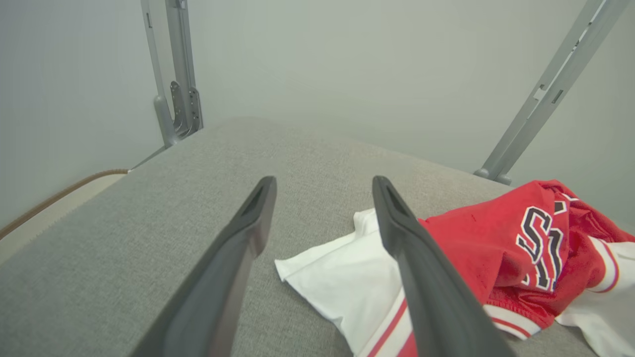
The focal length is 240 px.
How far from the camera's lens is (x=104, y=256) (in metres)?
0.207

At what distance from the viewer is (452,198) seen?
1.105 feet

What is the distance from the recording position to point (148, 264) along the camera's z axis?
8.14 inches

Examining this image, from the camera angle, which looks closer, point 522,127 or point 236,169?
point 236,169

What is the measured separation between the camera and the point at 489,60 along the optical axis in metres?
0.564

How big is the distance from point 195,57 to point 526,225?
89.4 cm

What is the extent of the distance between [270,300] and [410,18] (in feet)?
2.131

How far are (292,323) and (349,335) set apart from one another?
0.147 ft

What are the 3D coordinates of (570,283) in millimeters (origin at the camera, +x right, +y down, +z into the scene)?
(213, 95, 191)

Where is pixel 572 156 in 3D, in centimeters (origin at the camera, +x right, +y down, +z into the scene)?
(69.6, -3.8, 62.7)

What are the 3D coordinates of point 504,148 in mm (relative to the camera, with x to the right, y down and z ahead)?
(527, -64, 665)

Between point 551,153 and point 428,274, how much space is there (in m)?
0.844

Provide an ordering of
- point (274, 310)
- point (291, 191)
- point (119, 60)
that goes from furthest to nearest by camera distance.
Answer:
1. point (119, 60)
2. point (291, 191)
3. point (274, 310)

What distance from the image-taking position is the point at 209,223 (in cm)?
24.8

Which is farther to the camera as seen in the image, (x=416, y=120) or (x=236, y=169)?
(x=416, y=120)

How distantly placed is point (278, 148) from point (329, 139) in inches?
3.94

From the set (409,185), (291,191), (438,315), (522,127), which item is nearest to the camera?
(438,315)

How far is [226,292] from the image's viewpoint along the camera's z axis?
0.201 ft

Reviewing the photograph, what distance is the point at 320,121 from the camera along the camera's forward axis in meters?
0.768

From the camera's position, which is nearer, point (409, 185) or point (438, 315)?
point (438, 315)

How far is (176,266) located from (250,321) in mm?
82

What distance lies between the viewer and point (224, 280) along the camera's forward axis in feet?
0.202

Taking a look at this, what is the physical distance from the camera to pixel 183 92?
2.676 ft
